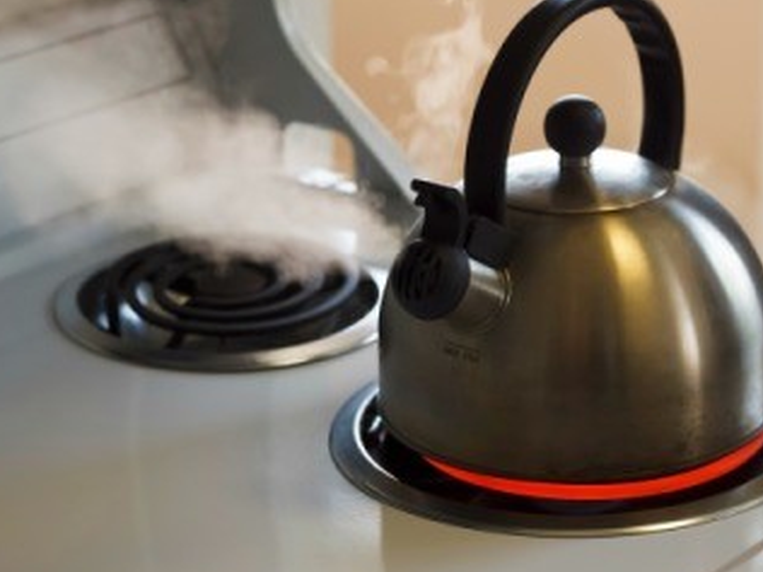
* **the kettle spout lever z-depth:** 1.3 m
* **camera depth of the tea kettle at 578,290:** 1.3 m
